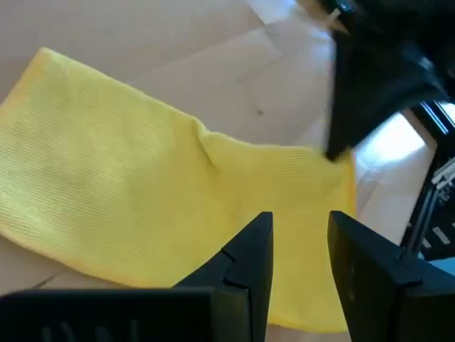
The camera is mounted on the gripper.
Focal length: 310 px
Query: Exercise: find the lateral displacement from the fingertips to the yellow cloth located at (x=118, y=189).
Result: Roughly 124 mm left.
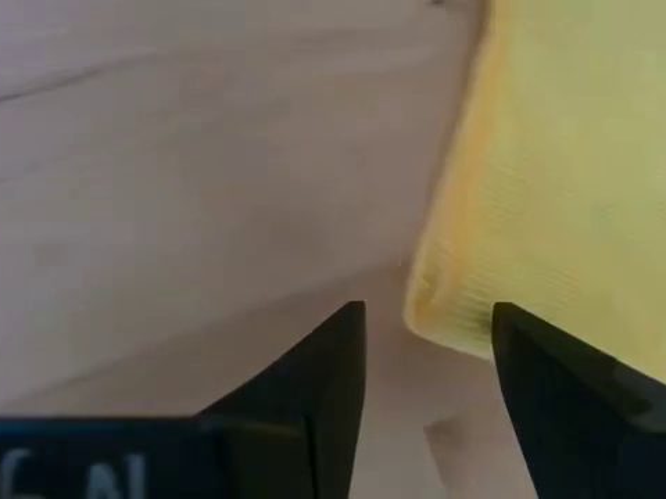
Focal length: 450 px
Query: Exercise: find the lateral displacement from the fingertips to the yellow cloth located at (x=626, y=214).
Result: Roughly 68 mm right.
